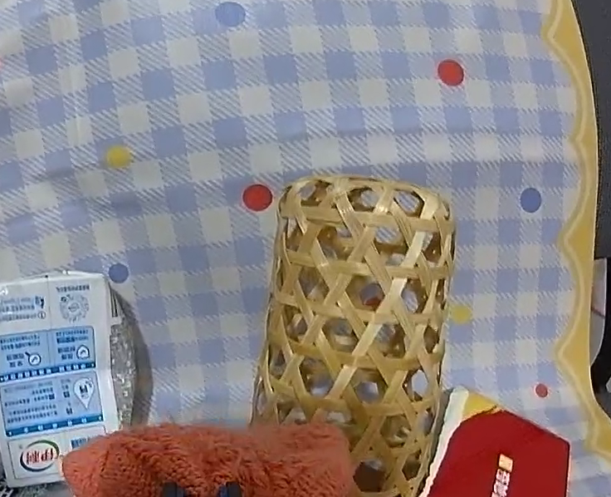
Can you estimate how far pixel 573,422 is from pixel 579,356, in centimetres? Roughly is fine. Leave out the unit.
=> 5
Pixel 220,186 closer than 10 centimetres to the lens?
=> Nope
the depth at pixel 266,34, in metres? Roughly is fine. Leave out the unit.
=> 0.25
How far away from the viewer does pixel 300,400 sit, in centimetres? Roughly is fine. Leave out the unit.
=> 19
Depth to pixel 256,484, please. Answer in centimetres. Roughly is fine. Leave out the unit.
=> 12
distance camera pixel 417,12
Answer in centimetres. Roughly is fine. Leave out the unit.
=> 26
